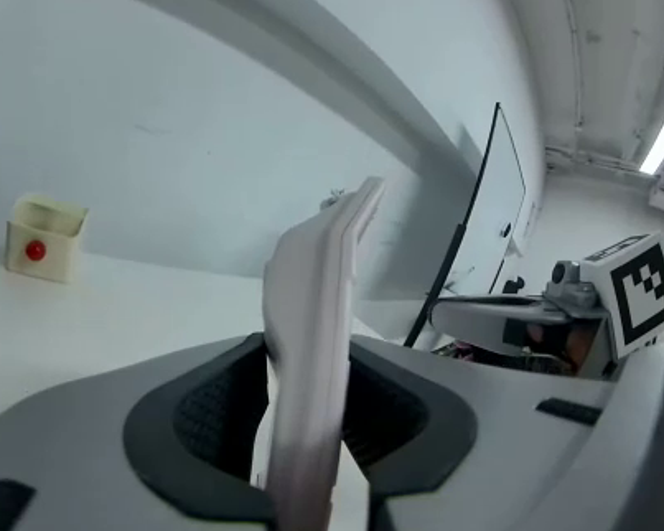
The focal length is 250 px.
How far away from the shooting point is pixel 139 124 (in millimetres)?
411

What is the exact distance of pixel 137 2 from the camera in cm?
25.7

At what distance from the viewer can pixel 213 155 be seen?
564 millimetres

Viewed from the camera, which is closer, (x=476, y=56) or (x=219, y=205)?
(x=219, y=205)

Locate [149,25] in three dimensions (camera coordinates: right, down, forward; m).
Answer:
(-0.419, -0.545, 0.307)

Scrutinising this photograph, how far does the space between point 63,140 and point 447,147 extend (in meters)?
1.503

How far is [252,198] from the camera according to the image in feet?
2.285

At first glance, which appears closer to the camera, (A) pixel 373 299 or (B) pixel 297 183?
(B) pixel 297 183

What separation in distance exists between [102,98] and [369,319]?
1.503m

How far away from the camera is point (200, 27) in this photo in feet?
1.255

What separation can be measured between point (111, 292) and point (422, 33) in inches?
48.31

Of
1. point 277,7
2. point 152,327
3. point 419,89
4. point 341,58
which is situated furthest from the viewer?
point 419,89

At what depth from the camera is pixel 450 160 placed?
1341 millimetres

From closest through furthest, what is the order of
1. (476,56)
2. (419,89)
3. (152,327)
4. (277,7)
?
(152,327) < (277,7) < (419,89) < (476,56)

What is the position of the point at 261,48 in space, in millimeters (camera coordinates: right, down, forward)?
(-184, -604, 508)

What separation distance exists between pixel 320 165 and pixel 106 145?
653mm

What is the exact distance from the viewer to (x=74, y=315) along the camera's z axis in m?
0.249

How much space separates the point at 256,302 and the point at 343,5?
32.36 inches

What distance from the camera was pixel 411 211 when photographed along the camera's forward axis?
4.350 feet

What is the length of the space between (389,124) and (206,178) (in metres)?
0.810

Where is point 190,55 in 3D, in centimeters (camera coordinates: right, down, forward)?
(-34.2, -50.8, 40.6)

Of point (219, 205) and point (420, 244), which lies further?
point (420, 244)

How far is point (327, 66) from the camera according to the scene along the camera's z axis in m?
0.666
